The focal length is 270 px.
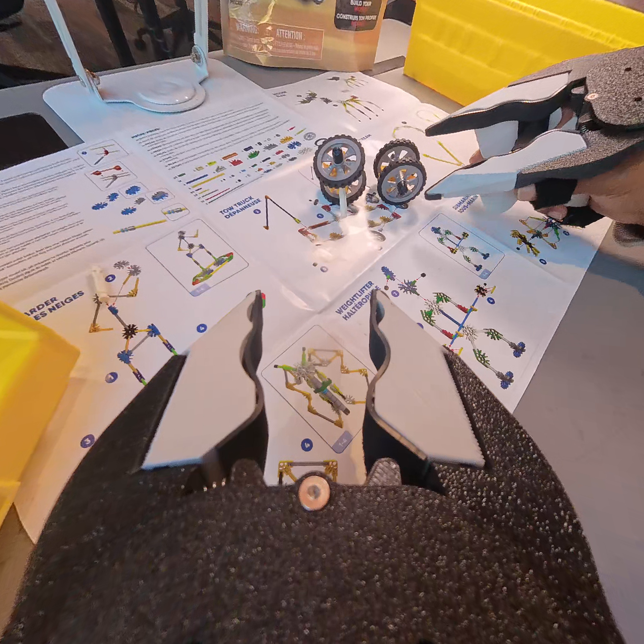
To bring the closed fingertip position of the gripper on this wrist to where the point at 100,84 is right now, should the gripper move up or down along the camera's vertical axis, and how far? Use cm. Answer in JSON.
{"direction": "up", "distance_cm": 26.7}

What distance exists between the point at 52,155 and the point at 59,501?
1.112 ft

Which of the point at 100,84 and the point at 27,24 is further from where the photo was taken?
the point at 27,24

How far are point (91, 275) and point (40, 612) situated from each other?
0.216 meters

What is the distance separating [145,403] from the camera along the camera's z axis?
0.074 meters

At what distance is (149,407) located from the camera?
73 millimetres

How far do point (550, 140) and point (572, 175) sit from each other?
0.032 metres

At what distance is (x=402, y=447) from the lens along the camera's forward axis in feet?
0.217

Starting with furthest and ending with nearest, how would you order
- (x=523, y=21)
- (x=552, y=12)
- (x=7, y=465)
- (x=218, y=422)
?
(x=552, y=12) > (x=523, y=21) > (x=7, y=465) > (x=218, y=422)

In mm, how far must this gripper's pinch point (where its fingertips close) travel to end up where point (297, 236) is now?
111

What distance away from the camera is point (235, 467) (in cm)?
5.9

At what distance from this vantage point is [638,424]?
0.619ft

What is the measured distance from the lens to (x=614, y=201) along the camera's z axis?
8.76 inches

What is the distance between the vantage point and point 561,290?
244mm

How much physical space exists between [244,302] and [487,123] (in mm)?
272

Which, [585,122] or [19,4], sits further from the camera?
[19,4]

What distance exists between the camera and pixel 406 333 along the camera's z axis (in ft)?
0.340

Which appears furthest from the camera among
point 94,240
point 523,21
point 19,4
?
point 19,4

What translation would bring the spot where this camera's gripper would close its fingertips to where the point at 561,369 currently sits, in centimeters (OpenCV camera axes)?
(18.1, 5.0, 5.2)

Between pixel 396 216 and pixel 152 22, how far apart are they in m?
1.869

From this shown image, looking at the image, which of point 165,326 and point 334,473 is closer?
point 334,473

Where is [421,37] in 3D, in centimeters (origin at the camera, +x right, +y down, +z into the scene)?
(14.5, -41.5, 39.3)

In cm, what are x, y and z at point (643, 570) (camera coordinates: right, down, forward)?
(17.5, 13.5, 14.7)

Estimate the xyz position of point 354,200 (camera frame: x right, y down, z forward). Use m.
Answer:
(0.032, -0.119, 0.264)

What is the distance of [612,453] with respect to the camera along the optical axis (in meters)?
0.176

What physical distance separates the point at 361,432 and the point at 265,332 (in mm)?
92

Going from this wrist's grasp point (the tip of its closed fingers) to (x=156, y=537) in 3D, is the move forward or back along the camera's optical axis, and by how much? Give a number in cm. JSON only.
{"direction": "back", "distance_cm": 10.7}
